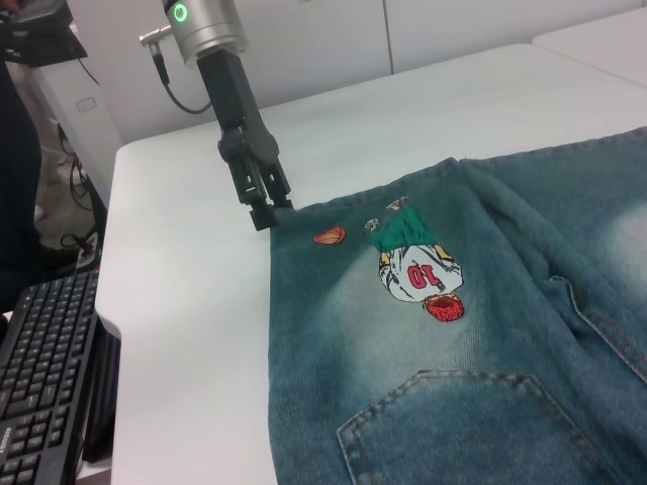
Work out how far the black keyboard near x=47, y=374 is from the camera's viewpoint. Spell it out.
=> sixty-nine centimetres
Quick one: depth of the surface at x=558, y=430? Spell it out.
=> thirty-two centimetres
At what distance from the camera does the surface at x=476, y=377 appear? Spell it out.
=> thirty-six centimetres
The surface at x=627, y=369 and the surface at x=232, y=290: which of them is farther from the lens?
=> the surface at x=232, y=290
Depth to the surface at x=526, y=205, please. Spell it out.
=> forty-seven centimetres
